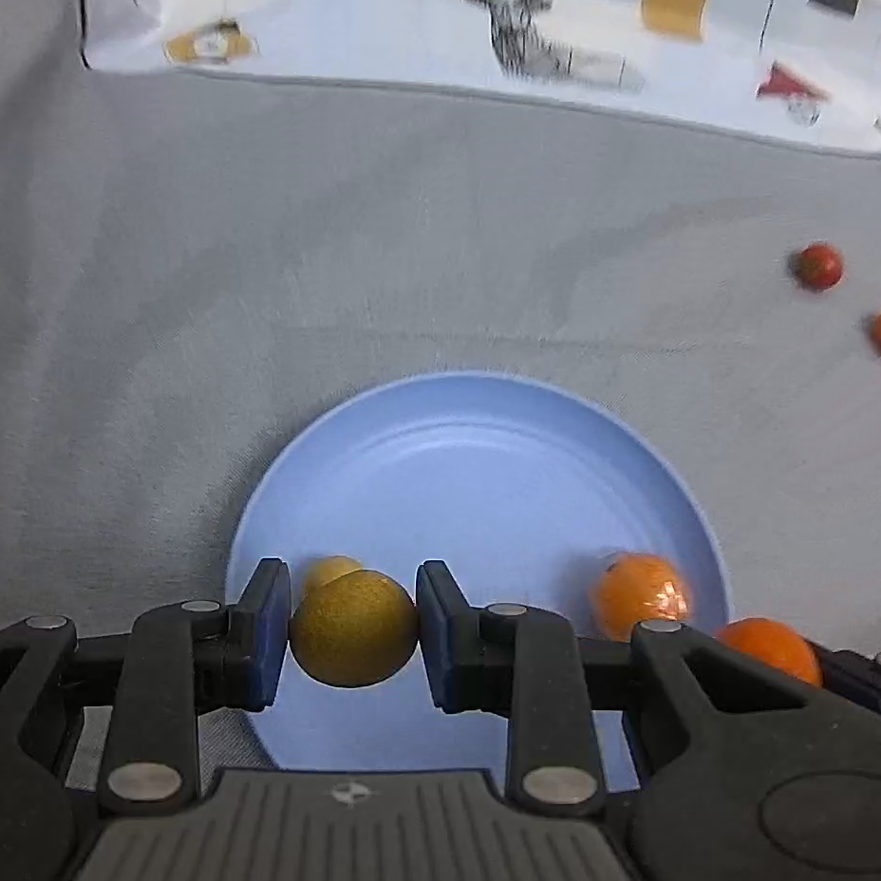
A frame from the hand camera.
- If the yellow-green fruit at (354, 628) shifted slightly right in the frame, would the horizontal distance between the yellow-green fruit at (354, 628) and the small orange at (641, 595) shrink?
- yes
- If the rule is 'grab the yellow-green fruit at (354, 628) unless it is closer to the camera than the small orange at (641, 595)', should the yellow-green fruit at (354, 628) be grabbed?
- no
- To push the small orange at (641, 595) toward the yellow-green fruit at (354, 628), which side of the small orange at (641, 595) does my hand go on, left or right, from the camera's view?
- right
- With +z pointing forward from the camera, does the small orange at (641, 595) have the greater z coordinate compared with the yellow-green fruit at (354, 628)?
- yes
